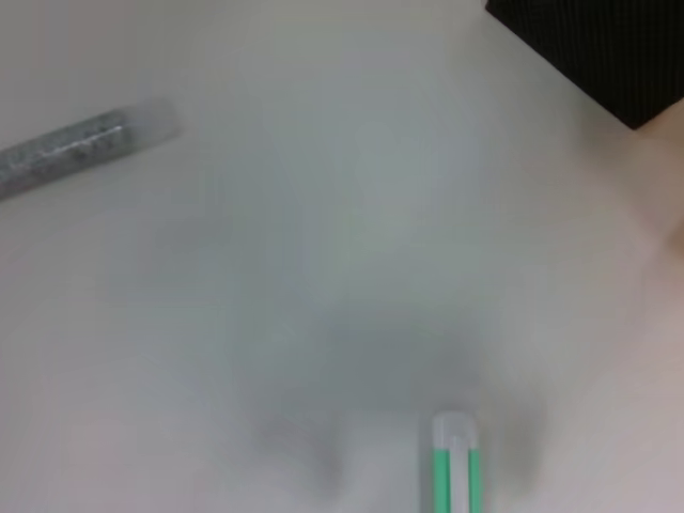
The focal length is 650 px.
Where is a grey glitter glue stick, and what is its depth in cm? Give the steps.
Position in the image: (80, 150)
Edge pixels: (76, 123), (92, 167)
Size in pixels = √((92 − 76)² + (167 − 123)²) = 47 px
Actual size ≈ 1.6 cm
Distance from the camera = focal length × actual size / size in pixels = 650 × 1.6 / 47 = 22.1 cm
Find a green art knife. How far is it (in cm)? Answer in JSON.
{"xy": [453, 469], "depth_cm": 21.4}
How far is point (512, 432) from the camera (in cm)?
22.0
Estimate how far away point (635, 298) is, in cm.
22.5
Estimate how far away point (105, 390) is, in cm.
22.2
